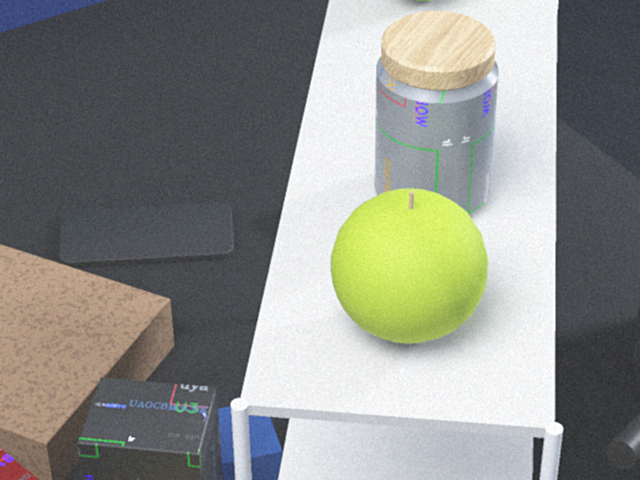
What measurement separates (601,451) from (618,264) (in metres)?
0.237

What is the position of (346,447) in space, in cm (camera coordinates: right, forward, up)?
(1.7, 102.9, -13.3)

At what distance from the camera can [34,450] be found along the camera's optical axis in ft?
4.014

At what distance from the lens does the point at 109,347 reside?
1.295 metres

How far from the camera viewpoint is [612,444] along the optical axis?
108.6 cm

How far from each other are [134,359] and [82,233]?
0.213m

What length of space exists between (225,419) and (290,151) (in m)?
0.455

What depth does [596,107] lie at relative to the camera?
9.643 feet

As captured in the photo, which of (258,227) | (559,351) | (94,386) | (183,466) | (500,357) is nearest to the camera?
(500,357)

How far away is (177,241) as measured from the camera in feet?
4.837

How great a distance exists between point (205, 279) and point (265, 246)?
0.231ft

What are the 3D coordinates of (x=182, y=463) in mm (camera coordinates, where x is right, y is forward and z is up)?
(-89, 1040, -144)

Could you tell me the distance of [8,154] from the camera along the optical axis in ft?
5.243

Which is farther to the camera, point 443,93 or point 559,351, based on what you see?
point 559,351

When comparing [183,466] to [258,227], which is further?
[258,227]

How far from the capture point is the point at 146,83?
1697mm

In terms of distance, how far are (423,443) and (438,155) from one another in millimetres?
226

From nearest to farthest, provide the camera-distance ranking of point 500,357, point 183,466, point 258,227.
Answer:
point 500,357 < point 183,466 < point 258,227

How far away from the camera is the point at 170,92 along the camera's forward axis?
1683 mm

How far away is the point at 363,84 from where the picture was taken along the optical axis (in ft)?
3.417

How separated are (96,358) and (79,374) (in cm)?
2.2

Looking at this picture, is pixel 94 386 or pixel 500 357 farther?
pixel 94 386

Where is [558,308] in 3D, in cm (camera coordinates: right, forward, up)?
(20.9, 140.9, -6.0)
